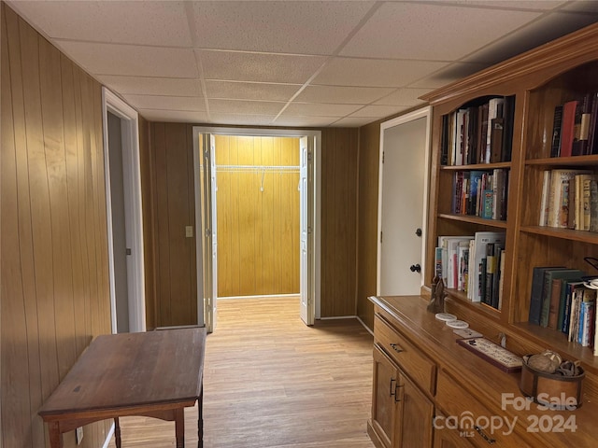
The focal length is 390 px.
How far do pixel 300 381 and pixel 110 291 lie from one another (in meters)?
1.60

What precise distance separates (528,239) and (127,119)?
285 cm

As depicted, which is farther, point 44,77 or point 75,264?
point 75,264

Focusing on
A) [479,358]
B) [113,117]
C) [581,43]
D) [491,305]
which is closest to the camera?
[581,43]

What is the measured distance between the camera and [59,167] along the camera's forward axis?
1.75m

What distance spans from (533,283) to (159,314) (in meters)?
3.56

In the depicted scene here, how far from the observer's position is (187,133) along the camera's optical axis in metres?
3.99

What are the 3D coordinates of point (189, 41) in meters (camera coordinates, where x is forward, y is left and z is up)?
(1.64, 0.46, 0.77)

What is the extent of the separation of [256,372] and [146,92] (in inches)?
91.0

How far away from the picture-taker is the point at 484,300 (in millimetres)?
1898

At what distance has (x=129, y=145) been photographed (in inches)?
125

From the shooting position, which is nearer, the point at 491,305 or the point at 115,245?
the point at 491,305

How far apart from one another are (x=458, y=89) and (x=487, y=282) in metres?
0.98

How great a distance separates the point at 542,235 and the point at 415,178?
4.95 ft

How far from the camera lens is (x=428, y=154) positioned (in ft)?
9.22

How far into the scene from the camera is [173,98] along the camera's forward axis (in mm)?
2766

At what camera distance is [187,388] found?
1.59 meters

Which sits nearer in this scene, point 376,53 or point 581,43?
point 581,43

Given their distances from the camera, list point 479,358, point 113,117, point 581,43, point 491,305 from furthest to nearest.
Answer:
point 113,117 → point 491,305 → point 479,358 → point 581,43

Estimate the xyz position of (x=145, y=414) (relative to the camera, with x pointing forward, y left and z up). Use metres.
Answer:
(1.50, 0.59, -0.74)

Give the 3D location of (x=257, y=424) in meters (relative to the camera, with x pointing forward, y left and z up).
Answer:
(2.57, 0.27, -1.32)

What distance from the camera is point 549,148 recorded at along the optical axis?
1590 mm

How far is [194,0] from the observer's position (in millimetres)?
1269
